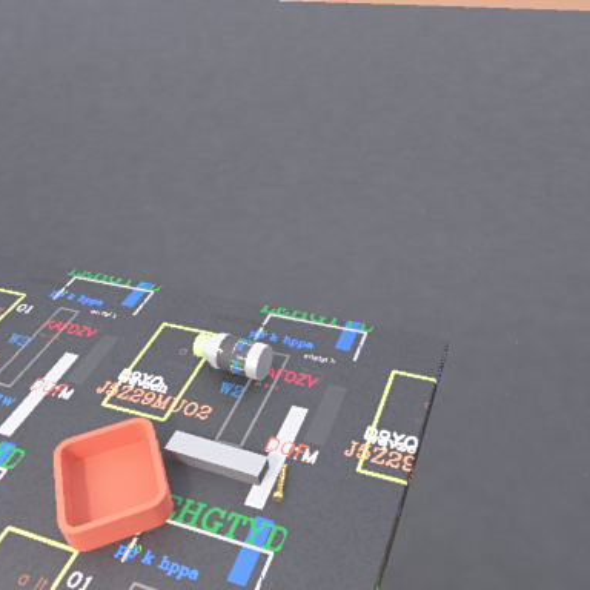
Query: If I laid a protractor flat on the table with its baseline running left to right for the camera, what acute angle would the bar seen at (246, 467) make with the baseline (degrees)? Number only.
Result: 22
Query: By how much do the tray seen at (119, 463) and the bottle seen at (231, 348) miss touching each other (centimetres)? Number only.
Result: 11.8
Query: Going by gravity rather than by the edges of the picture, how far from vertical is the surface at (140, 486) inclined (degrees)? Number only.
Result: 90
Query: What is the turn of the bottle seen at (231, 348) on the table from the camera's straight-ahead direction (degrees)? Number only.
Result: 60
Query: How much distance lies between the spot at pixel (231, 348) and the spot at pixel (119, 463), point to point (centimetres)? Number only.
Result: 19.2
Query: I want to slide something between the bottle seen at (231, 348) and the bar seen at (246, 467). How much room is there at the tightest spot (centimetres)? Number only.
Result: 10.6
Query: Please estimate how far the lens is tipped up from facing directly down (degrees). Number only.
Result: 51
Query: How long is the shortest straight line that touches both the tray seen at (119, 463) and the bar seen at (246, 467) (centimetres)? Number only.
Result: 0.7
